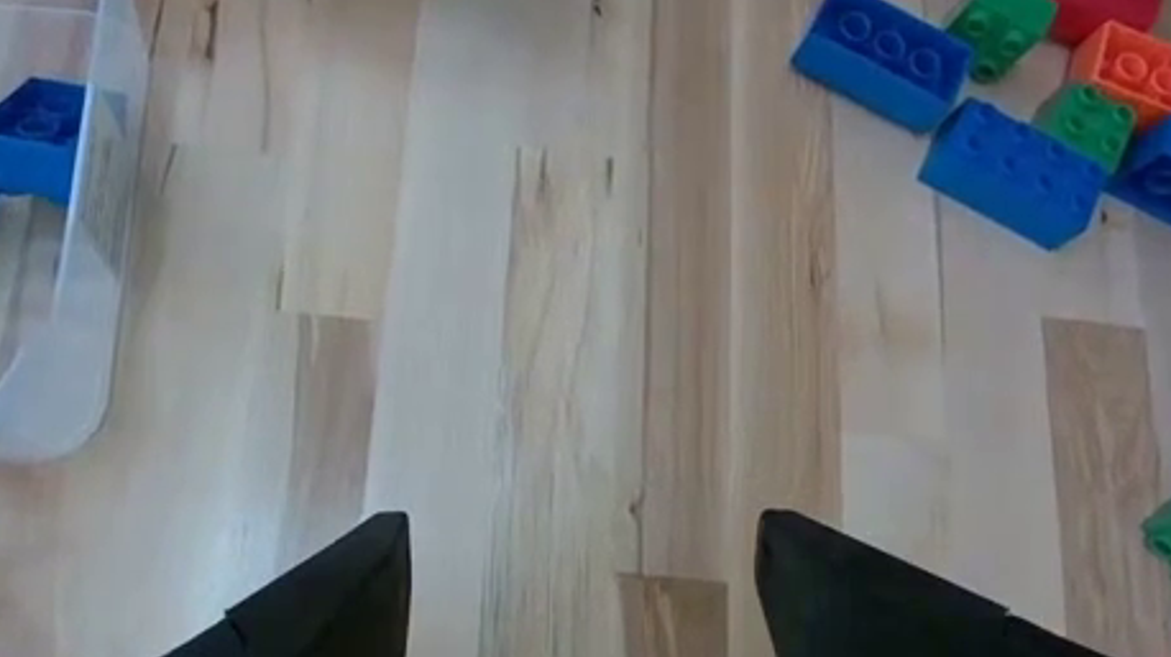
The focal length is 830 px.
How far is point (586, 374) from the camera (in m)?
0.307
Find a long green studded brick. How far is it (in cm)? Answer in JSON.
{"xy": [1000, 19], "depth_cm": 33.2}
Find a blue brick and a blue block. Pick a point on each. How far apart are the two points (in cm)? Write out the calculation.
Blue brick: at (1000, 167), depth ≈ 32.4 cm
Blue block: at (875, 52), depth ≈ 32.9 cm
Gap in the image plane ≈ 6.7 cm
Depth gap = 32.9 − 32.4 = 0.5 cm
Total distance = √(gap in the image plane² + depth gap²) = √(6.7² + 0.5²) = 6.7 cm
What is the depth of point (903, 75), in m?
0.333
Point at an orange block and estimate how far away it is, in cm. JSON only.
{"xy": [1149, 72], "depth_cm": 34.9}
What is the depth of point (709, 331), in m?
0.316
